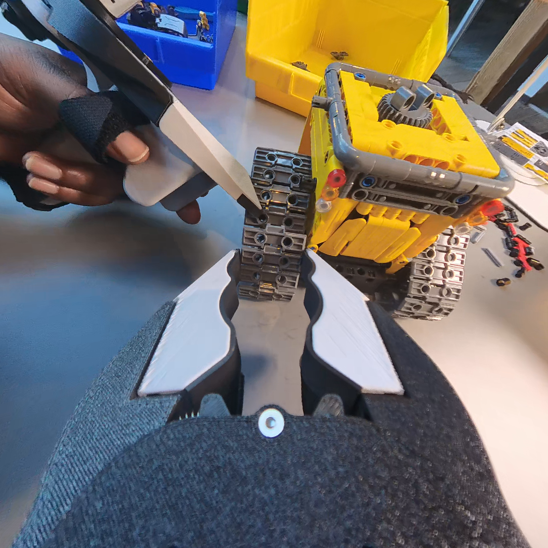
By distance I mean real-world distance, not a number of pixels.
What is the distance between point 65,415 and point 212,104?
35.1 centimetres

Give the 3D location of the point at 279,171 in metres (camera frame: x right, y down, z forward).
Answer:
(0.003, -0.061, 0.137)

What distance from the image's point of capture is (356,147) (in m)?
0.095

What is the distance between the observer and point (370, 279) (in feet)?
0.545

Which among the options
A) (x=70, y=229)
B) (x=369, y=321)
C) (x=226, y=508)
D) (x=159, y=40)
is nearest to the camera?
(x=226, y=508)

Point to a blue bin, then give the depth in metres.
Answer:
[189, 56], 0.274 metres

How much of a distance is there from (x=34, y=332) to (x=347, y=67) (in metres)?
0.245

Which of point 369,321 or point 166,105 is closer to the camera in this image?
point 369,321

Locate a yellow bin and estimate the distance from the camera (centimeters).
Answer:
(296, 44), 39.1 centimeters

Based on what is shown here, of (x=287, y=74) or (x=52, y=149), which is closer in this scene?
(x=52, y=149)

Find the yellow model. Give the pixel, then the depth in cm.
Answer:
(394, 166), 9.4 cm

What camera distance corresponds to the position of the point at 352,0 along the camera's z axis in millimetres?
393

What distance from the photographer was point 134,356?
7.0 cm

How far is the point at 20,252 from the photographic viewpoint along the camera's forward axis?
0.553ft

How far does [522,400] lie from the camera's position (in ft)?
0.574

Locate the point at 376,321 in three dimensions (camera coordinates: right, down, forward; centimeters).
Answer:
(3.7, 1.7, 8.4)

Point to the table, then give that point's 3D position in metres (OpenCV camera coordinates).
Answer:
[89,281], at (-0.134, 0.006, 0.167)

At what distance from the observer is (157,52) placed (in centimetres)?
27.2

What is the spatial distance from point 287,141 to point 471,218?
23.8 centimetres

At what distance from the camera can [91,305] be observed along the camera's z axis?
0.160 meters

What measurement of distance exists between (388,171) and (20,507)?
8.97 inches
